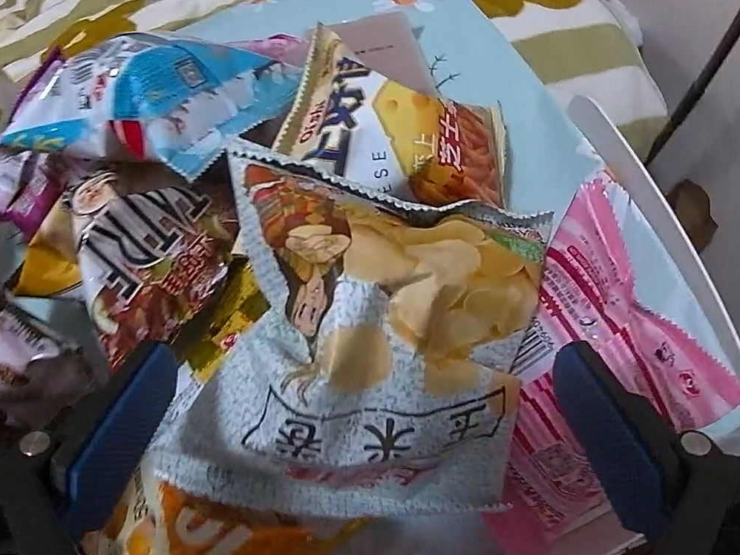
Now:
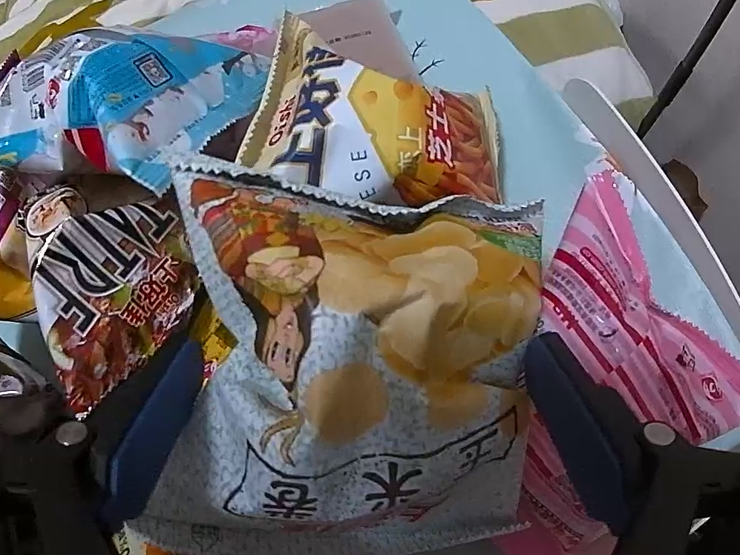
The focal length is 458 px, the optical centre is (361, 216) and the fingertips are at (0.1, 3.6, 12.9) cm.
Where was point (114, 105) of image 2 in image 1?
[155, 102]
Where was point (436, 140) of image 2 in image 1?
[447, 146]
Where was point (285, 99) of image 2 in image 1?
[315, 103]
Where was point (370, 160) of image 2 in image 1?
[389, 160]
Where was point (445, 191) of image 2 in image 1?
[453, 192]
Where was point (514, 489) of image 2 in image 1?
[501, 468]
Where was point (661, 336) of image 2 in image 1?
[641, 331]
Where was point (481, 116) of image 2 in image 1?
[490, 127]
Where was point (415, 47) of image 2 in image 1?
[434, 62]
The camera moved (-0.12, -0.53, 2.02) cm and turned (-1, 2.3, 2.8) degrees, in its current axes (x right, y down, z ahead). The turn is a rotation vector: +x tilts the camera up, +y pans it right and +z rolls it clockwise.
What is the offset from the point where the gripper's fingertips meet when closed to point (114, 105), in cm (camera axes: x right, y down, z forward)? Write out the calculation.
Match in image 1: (155, 102)
Lens distortion: too large to triangulate
Estimated depth ≈ 13.3 cm
Right of the camera ≈ -8.2 cm
Down from the camera ≈ -3.7 cm
From the fingertips = (right, down, depth) - fingertips = (-8.2, -3.7, 13.3) - (0.1, 3.6, 12.9) = (-8.3, -7.3, 0.4) cm
Would the fingertips close on that exact spot? no
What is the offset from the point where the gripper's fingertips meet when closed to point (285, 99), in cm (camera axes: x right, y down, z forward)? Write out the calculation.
Match in image 1: (315, 103)
Lens distortion: small
Without the rotation = (315, 103) rotated by (1, -2.3, -2.8) degrees = (290, 97)
Disparity in x = 290 - 285 = 5 px, too small to triangulate
Estimated depth ≈ 15.4 cm
Right of the camera ≈ -2.7 cm
Down from the camera ≈ -4.1 cm
From the fingertips = (right, down, depth) - fingertips = (-2.7, -4.1, 15.4) - (0.1, 3.6, 12.9) = (-2.8, -7.7, 2.5) cm
Would the fingertips close on that exact spot? no
